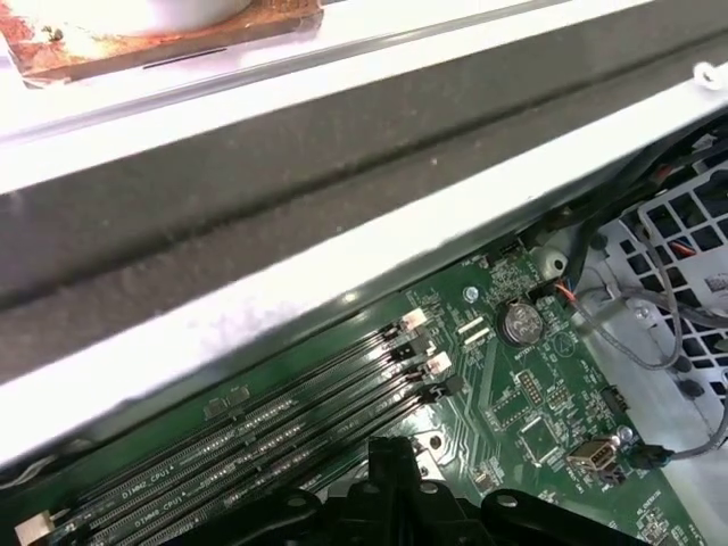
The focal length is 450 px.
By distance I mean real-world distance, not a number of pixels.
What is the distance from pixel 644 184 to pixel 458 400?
0.150m

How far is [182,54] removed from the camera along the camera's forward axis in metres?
0.230

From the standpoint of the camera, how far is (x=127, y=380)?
0.034m

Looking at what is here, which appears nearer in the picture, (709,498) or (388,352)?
(388,352)

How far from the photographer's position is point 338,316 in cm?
19.0

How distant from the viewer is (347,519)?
94 mm

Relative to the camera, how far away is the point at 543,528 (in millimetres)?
90

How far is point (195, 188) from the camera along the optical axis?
0.124 ft

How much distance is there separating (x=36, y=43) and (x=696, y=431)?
0.390 meters

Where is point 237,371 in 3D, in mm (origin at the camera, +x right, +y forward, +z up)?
(-50, 176, -37)

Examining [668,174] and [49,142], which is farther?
[668,174]

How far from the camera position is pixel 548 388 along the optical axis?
21.3 centimetres

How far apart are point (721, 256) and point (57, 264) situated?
0.265 metres

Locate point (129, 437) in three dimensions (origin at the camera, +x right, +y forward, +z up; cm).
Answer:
(-8.4, 15.9, -5.7)

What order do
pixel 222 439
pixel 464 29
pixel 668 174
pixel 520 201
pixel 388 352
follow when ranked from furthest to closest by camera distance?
pixel 464 29
pixel 668 174
pixel 388 352
pixel 222 439
pixel 520 201

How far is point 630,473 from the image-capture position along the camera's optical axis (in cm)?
21.1

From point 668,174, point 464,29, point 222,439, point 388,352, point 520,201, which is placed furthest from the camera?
point 464,29

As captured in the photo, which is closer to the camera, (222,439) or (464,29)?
(222,439)

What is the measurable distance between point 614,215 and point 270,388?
0.688 feet

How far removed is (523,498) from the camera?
4.12 inches

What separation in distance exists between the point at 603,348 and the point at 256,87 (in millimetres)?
234

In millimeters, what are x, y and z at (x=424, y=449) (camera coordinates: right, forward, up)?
(25, 188, -72)

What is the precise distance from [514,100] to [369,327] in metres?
0.151
